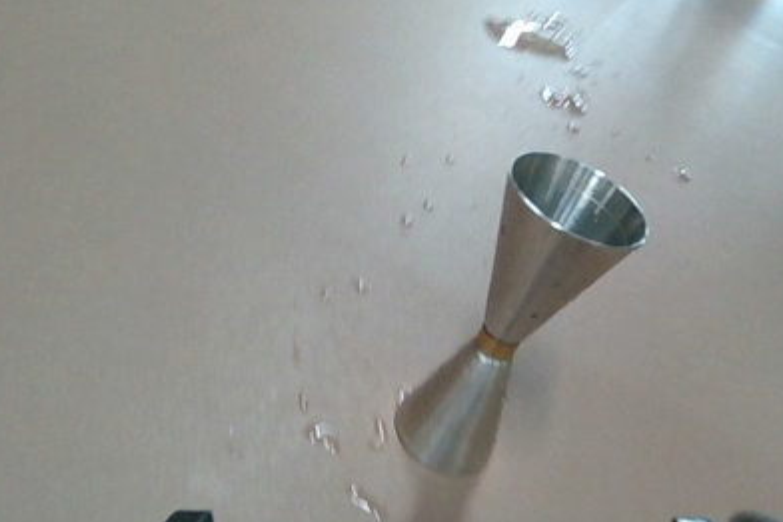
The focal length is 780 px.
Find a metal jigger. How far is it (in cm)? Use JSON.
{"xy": [550, 275], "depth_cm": 23.4}
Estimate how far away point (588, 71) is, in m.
0.691
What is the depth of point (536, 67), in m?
0.645
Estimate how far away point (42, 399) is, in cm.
24.6
